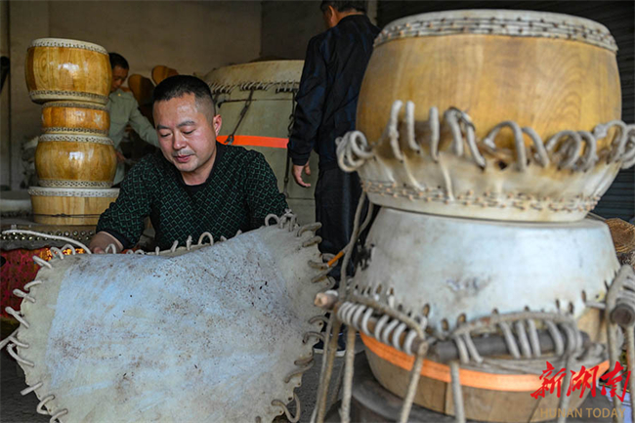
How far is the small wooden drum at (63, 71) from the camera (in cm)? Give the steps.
Edges: (24, 71), (111, 71)
True size ≈ 37.1 cm
Size in the image = 111 − 24 = 87 px
Focal length ≈ 510 px
Distance = focal length × true size ÷ size in the image = 510 × 37.1 ÷ 87 = 217.5 cm
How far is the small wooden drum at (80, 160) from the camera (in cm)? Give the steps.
Edges: (35, 159), (117, 161)
True size ≈ 36.3 cm
Size in the image = √((117 − 35)² + (161 − 159)²) = 82 px
Distance = focal length × true size ÷ size in the image = 510 × 36.3 ÷ 82 = 225.8 cm
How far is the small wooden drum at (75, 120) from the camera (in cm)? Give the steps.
Edges: (41, 115), (109, 119)
True size ≈ 30.6 cm
Size in the image = √((109 − 41)² + (119 − 115)²) = 68 px
Distance = focal length × true size ÷ size in the image = 510 × 30.6 ÷ 68 = 229.5 cm
